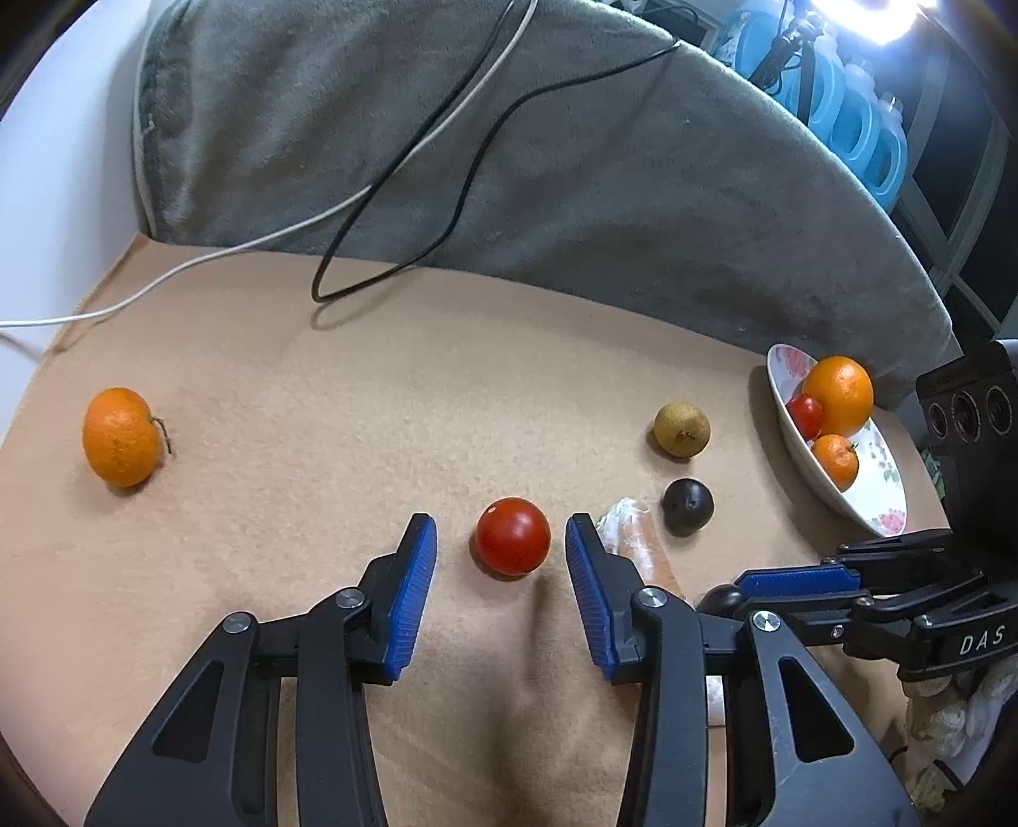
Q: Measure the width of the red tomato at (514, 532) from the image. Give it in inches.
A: 1 inch
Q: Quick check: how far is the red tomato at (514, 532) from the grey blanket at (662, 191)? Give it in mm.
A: 207 millimetres
